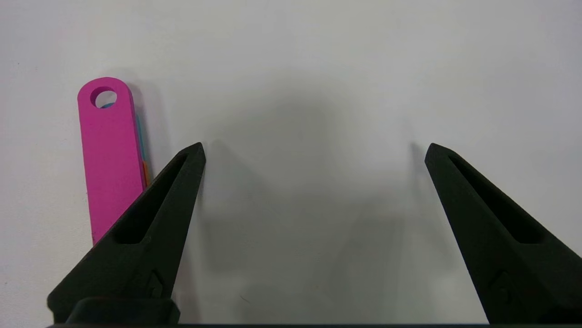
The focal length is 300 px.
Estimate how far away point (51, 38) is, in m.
0.132
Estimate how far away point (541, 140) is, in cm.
15.3
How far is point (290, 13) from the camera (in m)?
0.151
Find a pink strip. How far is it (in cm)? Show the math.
Location: (112, 155)
Opposite edges: (84, 162), (140, 156)
Size in pixels = √((140 − 84)² + (162 − 156)²) = 56 px
Real size ≈ 2.2 cm
Distance from the camera = focal length × real size / size in pixels = 300 × 2.2 / 56 = 11.8 cm
